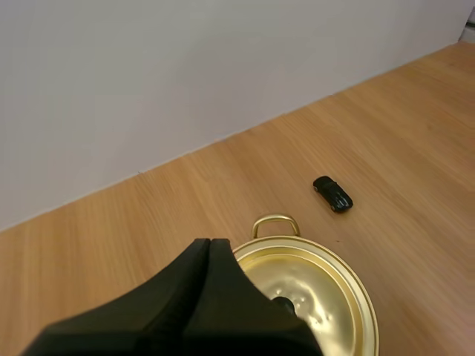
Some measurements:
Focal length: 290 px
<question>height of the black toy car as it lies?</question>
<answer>Roughly 2.1 centimeters</answer>
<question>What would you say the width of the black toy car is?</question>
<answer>Roughly 2.8 centimeters</answer>
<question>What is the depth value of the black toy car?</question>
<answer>Roughly 40.3 centimeters</answer>
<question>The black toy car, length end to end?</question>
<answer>Roughly 6.3 centimeters</answer>
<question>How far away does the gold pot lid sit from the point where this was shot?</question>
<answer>Roughly 28.5 centimeters</answer>
